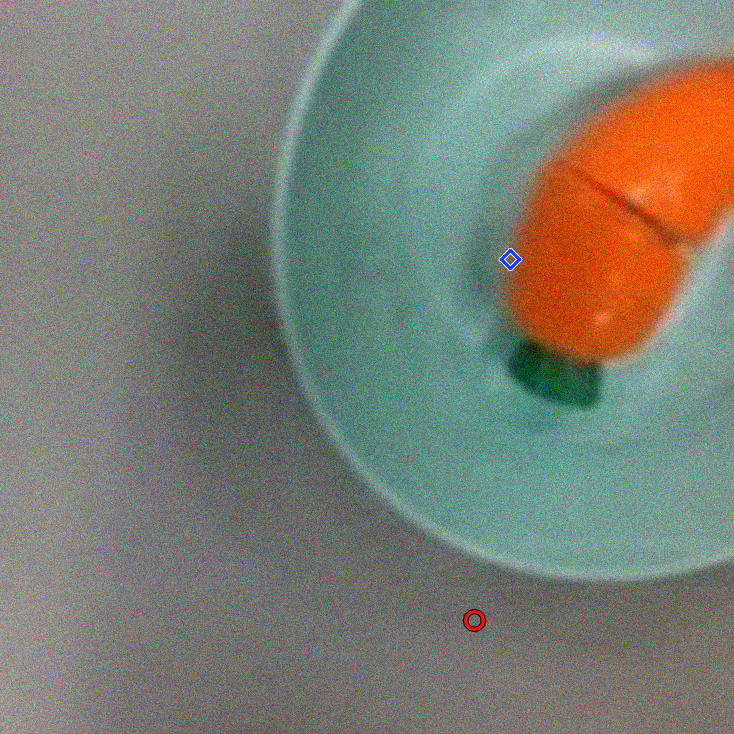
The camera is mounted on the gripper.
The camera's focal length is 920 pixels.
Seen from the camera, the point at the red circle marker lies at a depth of 24 centimetres.
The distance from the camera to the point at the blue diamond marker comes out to 19 centimetres.
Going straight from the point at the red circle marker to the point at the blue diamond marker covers 10 centimetres.
